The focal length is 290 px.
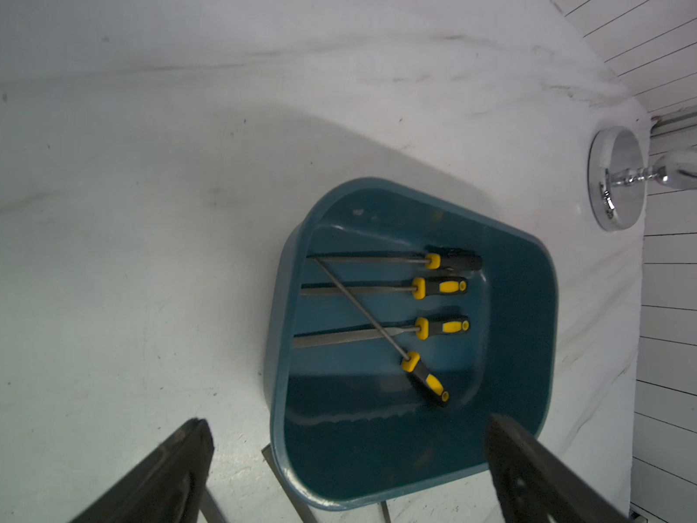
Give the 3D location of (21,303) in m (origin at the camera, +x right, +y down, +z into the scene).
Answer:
(-0.155, 0.019, 0.133)

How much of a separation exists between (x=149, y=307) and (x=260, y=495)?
0.137 meters

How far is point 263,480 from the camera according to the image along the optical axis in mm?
194

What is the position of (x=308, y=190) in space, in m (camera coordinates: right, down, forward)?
(-0.029, -0.048, 0.210)

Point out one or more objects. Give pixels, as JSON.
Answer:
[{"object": "chrome glass rack", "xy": [615, 181]}]

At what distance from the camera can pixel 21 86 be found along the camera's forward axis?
13.4 centimetres

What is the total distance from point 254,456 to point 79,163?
0.189 m

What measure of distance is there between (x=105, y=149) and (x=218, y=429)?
163mm

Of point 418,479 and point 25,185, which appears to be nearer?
point 25,185

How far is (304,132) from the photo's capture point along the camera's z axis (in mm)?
209

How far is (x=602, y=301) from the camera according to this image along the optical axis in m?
0.471

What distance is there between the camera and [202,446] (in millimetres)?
82

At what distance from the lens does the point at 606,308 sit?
481 millimetres

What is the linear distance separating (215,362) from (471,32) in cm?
36.9

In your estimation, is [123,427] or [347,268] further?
[347,268]

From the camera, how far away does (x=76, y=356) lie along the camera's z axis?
144 millimetres

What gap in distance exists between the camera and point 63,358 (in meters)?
0.141

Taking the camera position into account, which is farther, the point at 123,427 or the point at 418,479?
the point at 418,479
